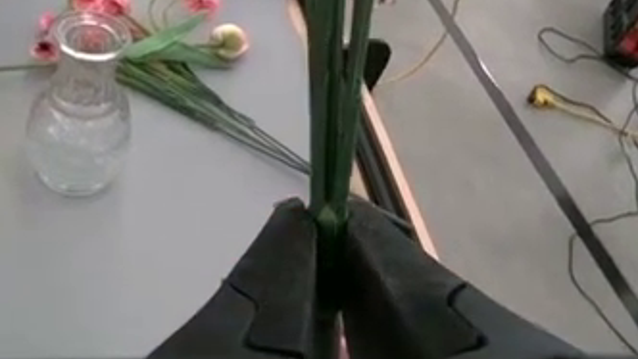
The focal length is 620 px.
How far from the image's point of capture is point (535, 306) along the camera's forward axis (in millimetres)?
1752

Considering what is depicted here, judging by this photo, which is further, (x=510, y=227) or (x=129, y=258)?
(x=510, y=227)

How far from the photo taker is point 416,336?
6.5 centimetres

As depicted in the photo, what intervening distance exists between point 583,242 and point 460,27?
3.458ft

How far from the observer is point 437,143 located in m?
2.060

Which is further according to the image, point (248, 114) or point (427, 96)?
point (427, 96)

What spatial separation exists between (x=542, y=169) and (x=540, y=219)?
0.797ft

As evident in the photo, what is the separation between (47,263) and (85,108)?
0.350 ft

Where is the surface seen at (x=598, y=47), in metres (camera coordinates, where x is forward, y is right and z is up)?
(2.938, 1.281, 0.617)

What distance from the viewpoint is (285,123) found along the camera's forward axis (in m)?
0.571

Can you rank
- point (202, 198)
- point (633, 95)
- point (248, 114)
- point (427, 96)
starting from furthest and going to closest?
point (633, 95) → point (427, 96) → point (248, 114) → point (202, 198)

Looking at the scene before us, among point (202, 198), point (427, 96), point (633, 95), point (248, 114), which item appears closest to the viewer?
point (202, 198)

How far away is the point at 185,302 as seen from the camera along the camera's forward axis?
42.4 cm

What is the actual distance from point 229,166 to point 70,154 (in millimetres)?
144

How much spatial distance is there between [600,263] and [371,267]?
6.776 feet

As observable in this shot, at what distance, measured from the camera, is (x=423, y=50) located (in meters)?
2.403

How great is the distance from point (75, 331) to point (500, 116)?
6.888 ft

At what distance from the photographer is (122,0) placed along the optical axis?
563mm

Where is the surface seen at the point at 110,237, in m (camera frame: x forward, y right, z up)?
(0.435, -0.149, -0.041)

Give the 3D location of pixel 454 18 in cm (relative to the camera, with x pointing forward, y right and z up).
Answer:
(265.8, 57.0, 69.0)

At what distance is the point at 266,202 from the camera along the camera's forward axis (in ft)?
1.664

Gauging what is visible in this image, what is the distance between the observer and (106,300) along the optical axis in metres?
0.404

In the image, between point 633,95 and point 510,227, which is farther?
point 633,95
